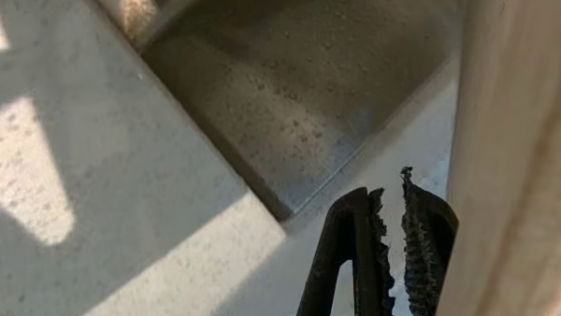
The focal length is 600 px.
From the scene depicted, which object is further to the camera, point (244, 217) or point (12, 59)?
point (244, 217)

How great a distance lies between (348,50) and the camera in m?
0.458

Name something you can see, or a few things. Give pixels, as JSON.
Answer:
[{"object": "board", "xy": [559, 126]}]

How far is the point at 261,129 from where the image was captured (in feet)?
1.466

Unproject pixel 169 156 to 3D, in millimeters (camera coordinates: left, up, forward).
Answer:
(48, 0, 268)

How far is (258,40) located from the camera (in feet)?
1.575

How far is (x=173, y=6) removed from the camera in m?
0.505

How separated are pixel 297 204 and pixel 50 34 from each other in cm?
24.0

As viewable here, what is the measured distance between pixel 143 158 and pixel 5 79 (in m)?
0.071

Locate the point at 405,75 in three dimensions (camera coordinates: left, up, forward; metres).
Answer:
(-0.090, 0.059, 0.439)

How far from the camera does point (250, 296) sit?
1.325 ft

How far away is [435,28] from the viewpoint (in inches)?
17.66

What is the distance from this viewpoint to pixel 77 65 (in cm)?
21.2

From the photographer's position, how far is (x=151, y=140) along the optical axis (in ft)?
0.836

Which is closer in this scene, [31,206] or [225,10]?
[31,206]

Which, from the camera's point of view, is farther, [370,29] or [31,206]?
[370,29]

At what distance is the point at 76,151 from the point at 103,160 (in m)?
0.014

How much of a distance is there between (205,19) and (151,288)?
25.4 centimetres
